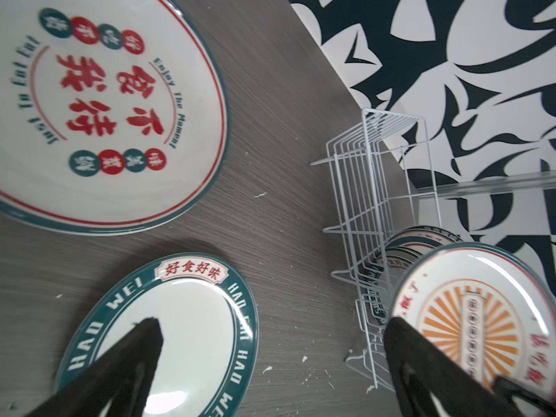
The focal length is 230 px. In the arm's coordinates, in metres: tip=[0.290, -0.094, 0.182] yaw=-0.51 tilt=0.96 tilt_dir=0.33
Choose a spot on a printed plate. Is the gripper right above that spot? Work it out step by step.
Printed plate: at (79, 125)
Going straight down, the gripper lands at: (147, 287)
Gap right in the image ~ -0.063 m
Gap up in the image ~ 0.114 m
Image right, in the arm's axes = (cos(yaw), sin(yaw)) = (cos(-0.51), sin(-0.51)) = (0.873, -0.488)
Image up, in the arm's axes = (-sin(yaw), cos(yaw)) = (0.488, 0.873)
Move = gap right * image right + gap up * image up = -0.063 * (0.873, -0.488) + 0.114 * (0.488, 0.873) = (0.001, 0.130) m
New position = tip + move = (0.290, -0.094) + (0.001, 0.130) = (0.291, 0.036) m
Distance to move = sqrt(0.001**2 + 0.130**2) = 0.130 m
Lined up (within 0.02 m)? 0.130 >= 0.02, so no
